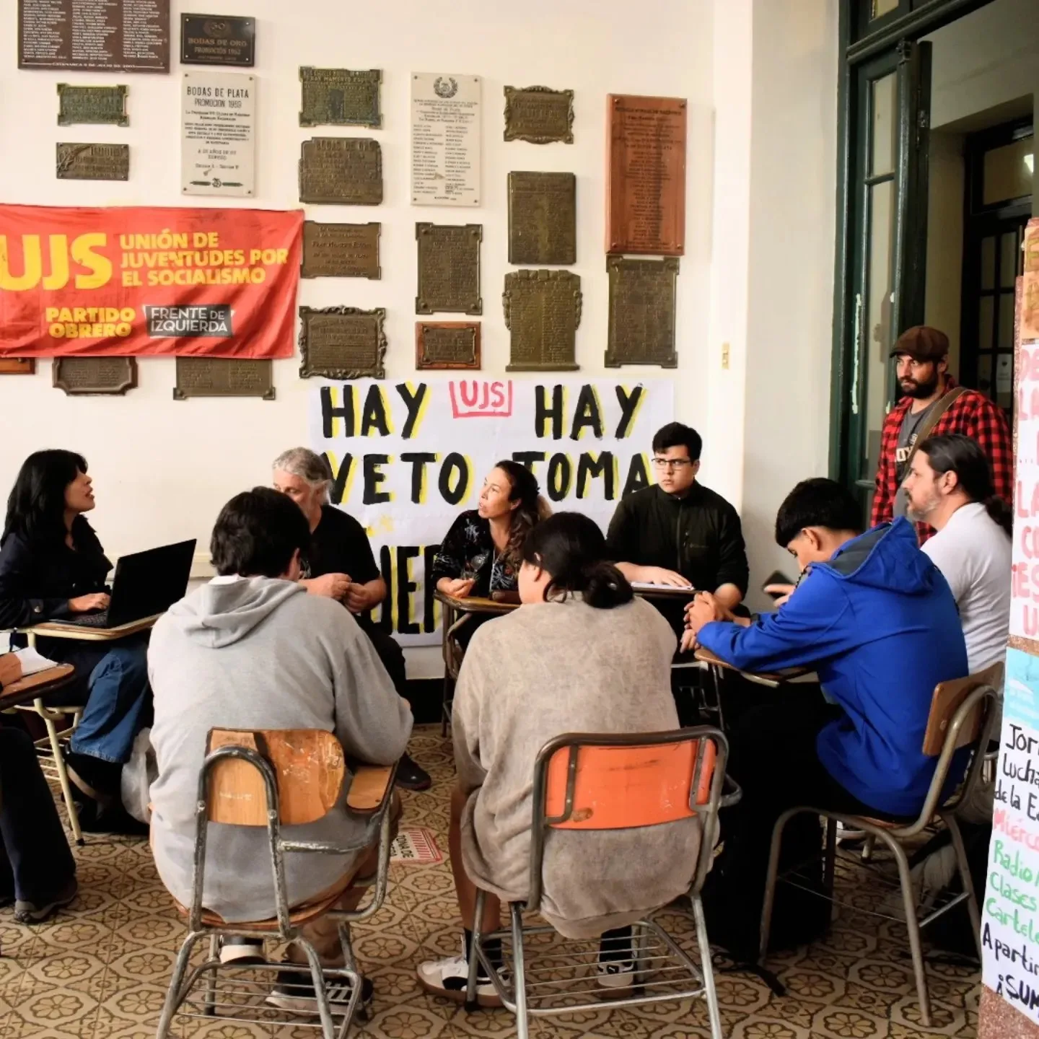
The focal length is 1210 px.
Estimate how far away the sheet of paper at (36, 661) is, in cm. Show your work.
Edge pixels: (22, 675), (58, 663)
True size ≈ 9.8 cm
Size in the image = √((58 - 22)² + (675 - 663)²) = 38 px
Distance from the camera = focal length · true size / size in the image = 1210 · 9.8 / 38 = 312.1 cm
